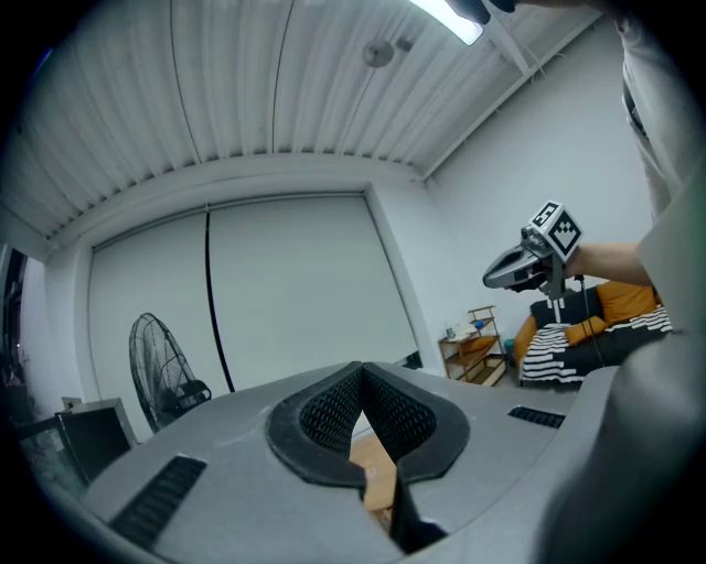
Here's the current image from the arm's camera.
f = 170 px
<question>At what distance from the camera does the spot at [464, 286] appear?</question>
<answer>approx. 74.1 inches</answer>
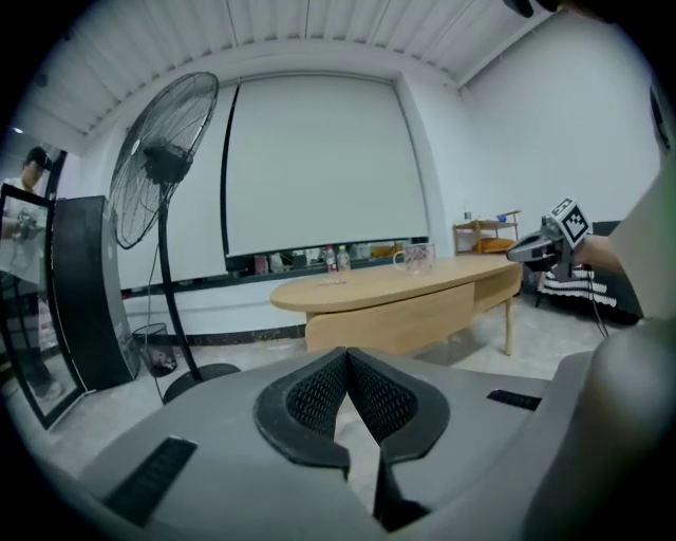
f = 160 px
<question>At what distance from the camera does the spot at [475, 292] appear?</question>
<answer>approx. 13.2 inches</answer>
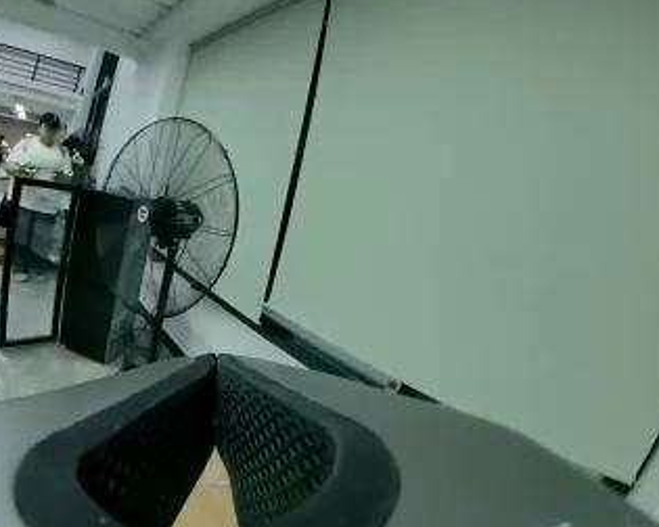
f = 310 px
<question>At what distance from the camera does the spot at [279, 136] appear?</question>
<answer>approx. 66.9 inches</answer>
